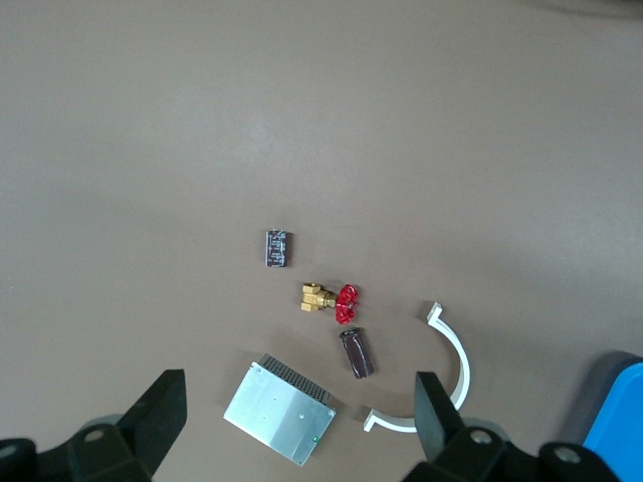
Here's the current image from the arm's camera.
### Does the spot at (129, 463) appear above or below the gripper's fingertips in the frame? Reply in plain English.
In the frame, the spot at (129, 463) is below the gripper's fingertips.

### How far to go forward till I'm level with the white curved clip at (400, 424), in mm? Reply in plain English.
The along-axis distance from the fingertips to the white curved clip at (400, 424) works out to 340 mm.

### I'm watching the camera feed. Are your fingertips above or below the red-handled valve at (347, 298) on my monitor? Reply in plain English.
In the shot, the fingertips are below the red-handled valve at (347, 298).

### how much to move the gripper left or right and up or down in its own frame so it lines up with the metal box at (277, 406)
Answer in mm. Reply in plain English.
The sideways and vertical offset from the gripper's axis to the metal box at (277, 406) is 54 mm to the left and 187 mm down.

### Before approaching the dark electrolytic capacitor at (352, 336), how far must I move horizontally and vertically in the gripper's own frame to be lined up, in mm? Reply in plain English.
To center the dark electrolytic capacitor at (352, 336) on the tool axis, the gripper moves 46 mm to the right and 90 mm down.

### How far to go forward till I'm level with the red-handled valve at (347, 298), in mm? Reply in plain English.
The along-axis distance from the fingertips to the red-handled valve at (347, 298) works out to 328 mm.

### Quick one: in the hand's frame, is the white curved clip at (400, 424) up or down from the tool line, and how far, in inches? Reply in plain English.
In the end effector's frame, the vertical correction needed to align with the white curved clip at (400, 424) is 8.2 in down.

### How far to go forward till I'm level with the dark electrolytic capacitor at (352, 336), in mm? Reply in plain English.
The along-axis distance from the fingertips to the dark electrolytic capacitor at (352, 336) works out to 346 mm.

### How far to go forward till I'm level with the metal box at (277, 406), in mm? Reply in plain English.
The along-axis distance from the fingertips to the metal box at (277, 406) works out to 346 mm.

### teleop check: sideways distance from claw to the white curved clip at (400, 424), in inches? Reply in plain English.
The sideways correction needed to align the end effector with the white curved clip at (400, 424) is 4.4 in to the right.

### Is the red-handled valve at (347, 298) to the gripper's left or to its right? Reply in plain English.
To reach the red-handled valve at (347, 298), the hand has to go right.

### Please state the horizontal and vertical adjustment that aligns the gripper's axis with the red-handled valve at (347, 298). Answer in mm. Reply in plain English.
The in-plane displacement from the gripper axis to the red-handled valve at (347, 298) amounts to 38 mm to the right and 34 mm down.

